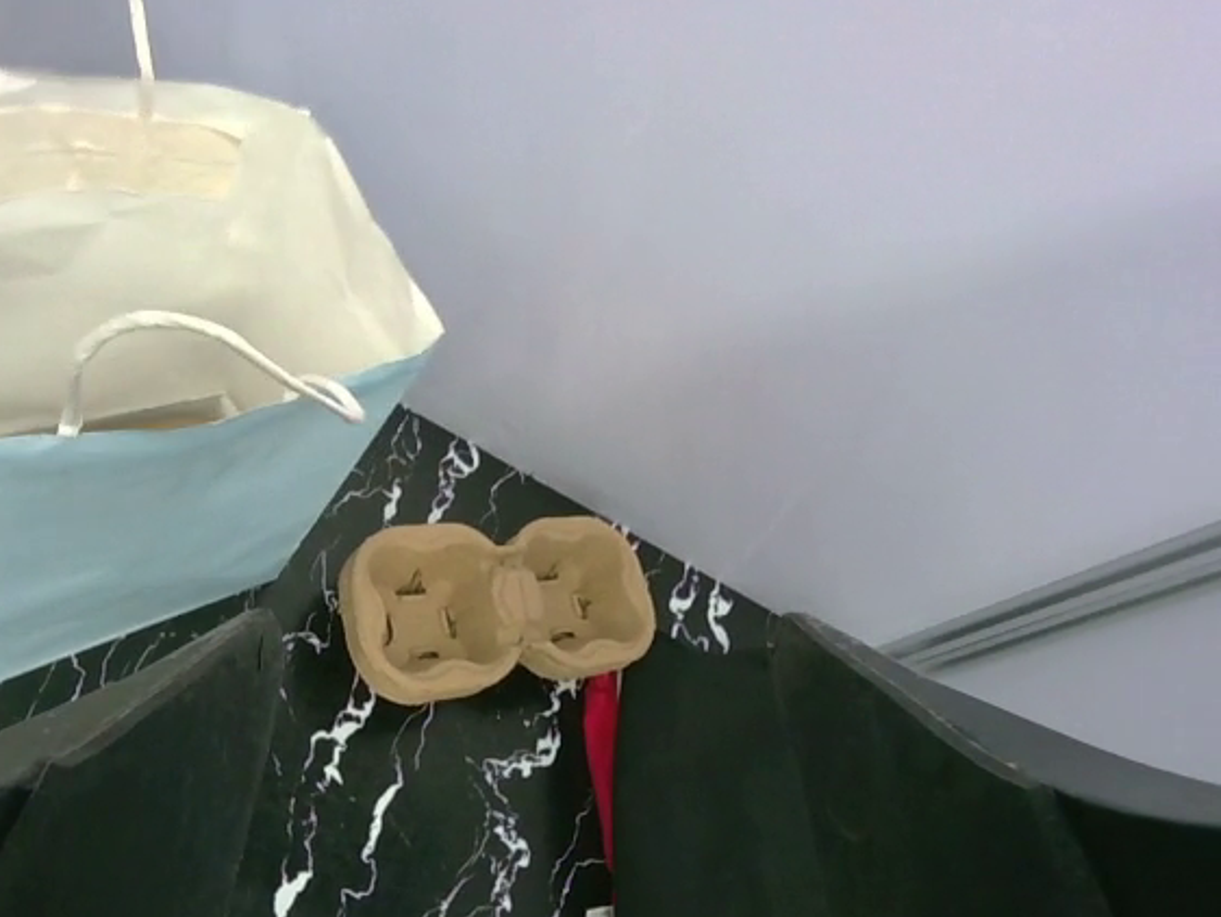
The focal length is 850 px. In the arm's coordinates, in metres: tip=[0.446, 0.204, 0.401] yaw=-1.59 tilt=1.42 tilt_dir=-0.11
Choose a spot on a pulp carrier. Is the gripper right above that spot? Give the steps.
Pulp carrier: at (496, 611)
Going straight down, the gripper lands at: (177, 886)
Error right in the picture ≈ 0.150 m
Error up in the picture ≈ 0.161 m
Picture right, in the arm's axes = (cos(yaw), sin(yaw)) = (cos(-1.59), sin(-1.59)) = (-0.019, -1.000)
Picture up, in the arm's axes = (-sin(yaw), cos(yaw)) = (1.000, -0.019)
Move = error right · picture right + error up · picture up = 0.150 · (-0.019, -1.000) + 0.161 · (1.000, -0.019) = (0.158, -0.153) m
Goal = tip + move = (0.446, 0.204) + (0.158, -0.153) = (0.604, 0.051) m
Length of the move = √(0.158² + (-0.153)²) = 0.220 m
Lined up (within 0.02 m)? 0.220 ≥ 0.02, so no
